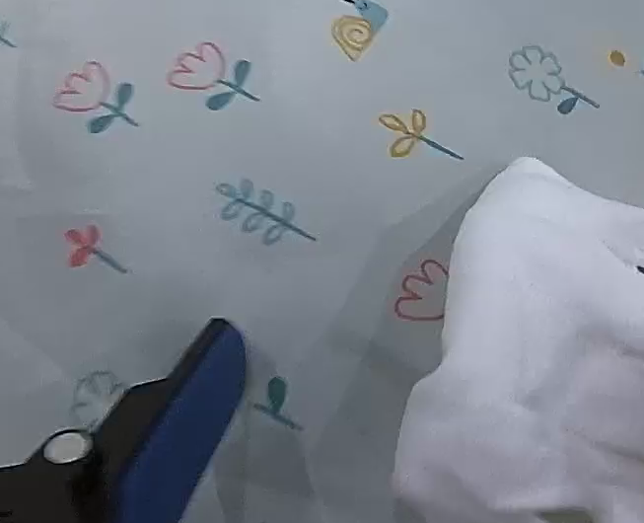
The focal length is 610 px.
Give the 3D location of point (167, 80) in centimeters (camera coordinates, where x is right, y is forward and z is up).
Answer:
(-3.9, 14.2, 4.3)

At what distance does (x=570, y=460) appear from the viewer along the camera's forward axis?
0.103 m

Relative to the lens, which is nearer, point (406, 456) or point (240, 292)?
point (406, 456)

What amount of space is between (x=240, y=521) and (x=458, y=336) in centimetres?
6.2

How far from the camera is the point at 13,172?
0.135 metres

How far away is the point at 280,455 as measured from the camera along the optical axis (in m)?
0.125

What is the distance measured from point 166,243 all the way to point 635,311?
0.329 feet

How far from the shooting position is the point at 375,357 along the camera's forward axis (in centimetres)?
13.0

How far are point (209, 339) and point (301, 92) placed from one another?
6.5cm

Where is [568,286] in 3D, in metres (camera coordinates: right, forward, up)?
(0.048, 0.113, -0.006)

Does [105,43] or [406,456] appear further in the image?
[105,43]

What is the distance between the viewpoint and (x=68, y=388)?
0.126 meters

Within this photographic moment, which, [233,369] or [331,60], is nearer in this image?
[233,369]

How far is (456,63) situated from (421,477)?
101 millimetres

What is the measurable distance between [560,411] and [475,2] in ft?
0.362

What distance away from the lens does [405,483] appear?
0.106 meters

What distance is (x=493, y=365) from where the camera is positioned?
4.17 inches

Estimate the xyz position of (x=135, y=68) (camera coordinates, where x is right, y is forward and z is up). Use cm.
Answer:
(-4.8, 14.3, 4.6)

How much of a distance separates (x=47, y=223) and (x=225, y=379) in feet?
0.190

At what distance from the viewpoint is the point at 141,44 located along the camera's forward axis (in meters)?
0.144

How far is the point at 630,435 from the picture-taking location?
0.334 ft
